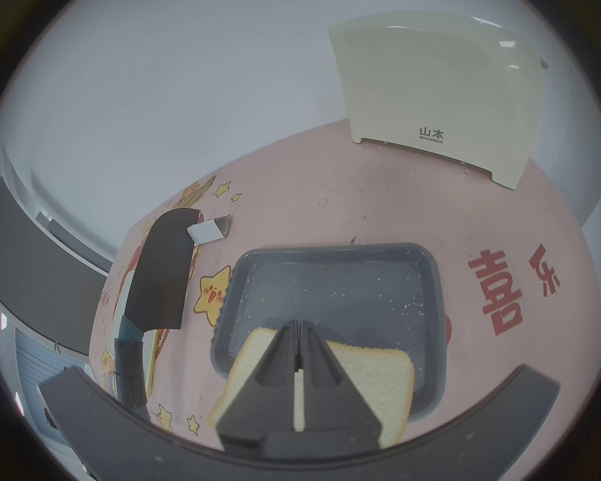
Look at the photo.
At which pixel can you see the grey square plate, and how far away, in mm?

(x=432, y=300), 79 millimeters

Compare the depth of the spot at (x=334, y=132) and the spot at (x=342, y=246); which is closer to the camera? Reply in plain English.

I'd say the spot at (x=342, y=246).

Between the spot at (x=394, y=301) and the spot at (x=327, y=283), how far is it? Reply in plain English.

48 millimeters

